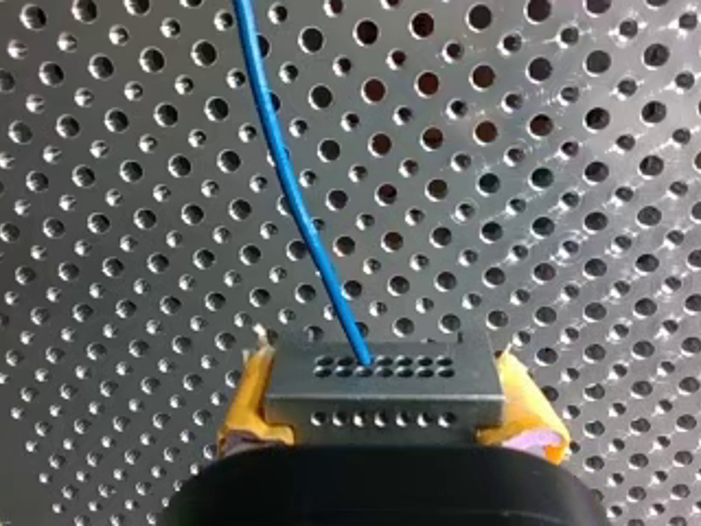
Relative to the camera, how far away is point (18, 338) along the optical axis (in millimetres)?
307

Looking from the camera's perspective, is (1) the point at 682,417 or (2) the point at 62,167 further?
(1) the point at 682,417

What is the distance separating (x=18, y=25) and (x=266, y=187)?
10.6cm

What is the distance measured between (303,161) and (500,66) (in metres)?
0.08

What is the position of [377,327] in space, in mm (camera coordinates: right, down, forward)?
(12, 28, 286)

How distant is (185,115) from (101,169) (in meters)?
0.04

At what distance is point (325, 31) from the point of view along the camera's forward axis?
0.788ft

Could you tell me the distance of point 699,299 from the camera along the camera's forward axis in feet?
0.89

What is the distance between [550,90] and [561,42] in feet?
0.05

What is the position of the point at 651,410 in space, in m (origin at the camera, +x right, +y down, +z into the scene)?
(0.135, 0.066, 0.289)

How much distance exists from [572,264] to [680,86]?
7.6 centimetres

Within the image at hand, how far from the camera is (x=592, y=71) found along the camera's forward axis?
0.780ft

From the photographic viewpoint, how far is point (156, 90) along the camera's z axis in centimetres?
25.5

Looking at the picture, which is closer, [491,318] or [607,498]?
[491,318]

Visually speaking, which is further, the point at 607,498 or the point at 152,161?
the point at 607,498

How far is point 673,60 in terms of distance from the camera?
23.2 centimetres

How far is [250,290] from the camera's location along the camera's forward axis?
285mm

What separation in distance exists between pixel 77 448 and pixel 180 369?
0.07m

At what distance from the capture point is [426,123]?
24.9 cm

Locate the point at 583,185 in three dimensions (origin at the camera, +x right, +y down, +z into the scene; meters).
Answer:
(0.090, -0.030, 0.252)

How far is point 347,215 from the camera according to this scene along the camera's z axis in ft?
0.88
